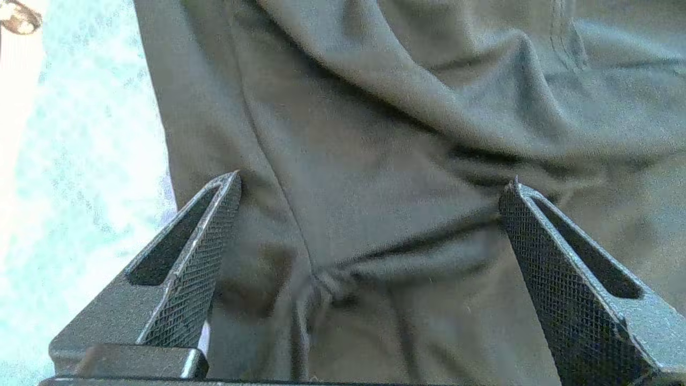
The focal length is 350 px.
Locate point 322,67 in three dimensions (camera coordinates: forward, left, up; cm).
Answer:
(13.9, 0.8, 5.2)

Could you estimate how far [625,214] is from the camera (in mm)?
142

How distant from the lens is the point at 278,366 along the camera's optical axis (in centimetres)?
12.1

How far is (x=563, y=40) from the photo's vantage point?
0.493 feet

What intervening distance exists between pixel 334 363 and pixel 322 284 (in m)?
0.03

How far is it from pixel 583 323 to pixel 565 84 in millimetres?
110

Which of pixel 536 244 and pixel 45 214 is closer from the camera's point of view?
pixel 536 244

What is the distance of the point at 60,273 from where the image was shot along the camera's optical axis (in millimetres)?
137

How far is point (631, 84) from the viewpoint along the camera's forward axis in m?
0.15

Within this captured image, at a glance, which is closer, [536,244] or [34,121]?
[536,244]

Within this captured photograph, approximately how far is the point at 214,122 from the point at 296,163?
3.4 cm

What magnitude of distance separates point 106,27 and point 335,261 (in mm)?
141

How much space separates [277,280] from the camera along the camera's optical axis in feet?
0.42

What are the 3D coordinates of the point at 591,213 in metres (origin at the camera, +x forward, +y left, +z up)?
(0.143, -0.103, -0.006)

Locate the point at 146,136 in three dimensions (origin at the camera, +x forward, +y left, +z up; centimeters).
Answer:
(14.2, 8.0, 2.5)

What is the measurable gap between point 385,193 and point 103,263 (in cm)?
11.2

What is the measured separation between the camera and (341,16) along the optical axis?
13.7 centimetres

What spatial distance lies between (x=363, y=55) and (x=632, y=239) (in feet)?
0.43

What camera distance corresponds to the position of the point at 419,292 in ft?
0.44

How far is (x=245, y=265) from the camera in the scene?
0.412ft
